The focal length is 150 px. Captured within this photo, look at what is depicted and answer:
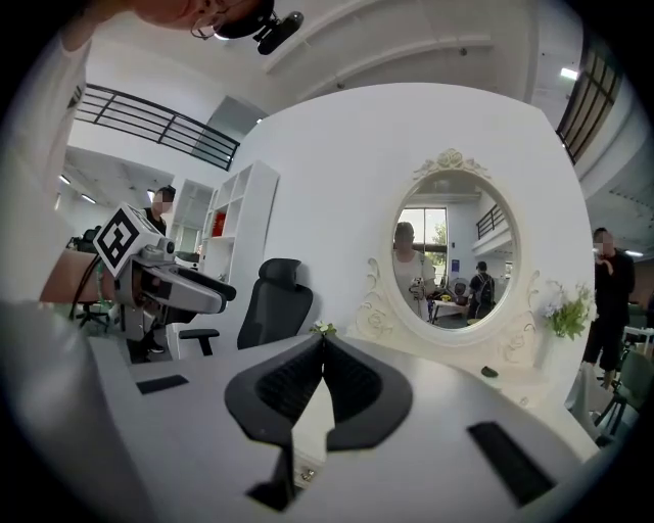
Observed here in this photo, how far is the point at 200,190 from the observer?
2435 millimetres

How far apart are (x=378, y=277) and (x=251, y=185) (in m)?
1.14

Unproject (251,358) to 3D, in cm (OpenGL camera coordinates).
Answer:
(-3.9, -5.1, -6.6)

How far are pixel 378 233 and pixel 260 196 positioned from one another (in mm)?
999

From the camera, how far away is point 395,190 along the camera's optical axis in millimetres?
561

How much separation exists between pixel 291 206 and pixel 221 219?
85.9 cm

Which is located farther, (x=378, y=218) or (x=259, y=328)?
(x=259, y=328)

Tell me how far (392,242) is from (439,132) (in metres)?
0.60

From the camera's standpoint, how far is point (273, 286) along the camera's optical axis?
2.963 ft

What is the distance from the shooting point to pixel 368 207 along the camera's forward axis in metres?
0.68

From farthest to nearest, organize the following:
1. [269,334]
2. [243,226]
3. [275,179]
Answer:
[275,179]
[243,226]
[269,334]

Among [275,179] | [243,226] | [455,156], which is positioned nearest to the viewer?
[455,156]

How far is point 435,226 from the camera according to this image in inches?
19.98

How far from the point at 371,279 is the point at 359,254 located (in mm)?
148

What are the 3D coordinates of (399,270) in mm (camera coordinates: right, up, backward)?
(265, -45, -544)

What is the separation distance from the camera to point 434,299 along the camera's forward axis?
1.541 ft

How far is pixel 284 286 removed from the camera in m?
0.83

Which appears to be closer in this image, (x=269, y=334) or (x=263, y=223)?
(x=269, y=334)

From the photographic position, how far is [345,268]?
2.401 feet

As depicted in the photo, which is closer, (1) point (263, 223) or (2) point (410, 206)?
(2) point (410, 206)

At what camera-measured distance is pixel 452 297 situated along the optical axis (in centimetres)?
44.2

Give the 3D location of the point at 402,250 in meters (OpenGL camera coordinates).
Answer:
(0.281, 0.028, -0.552)

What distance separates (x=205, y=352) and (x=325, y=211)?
111.4cm
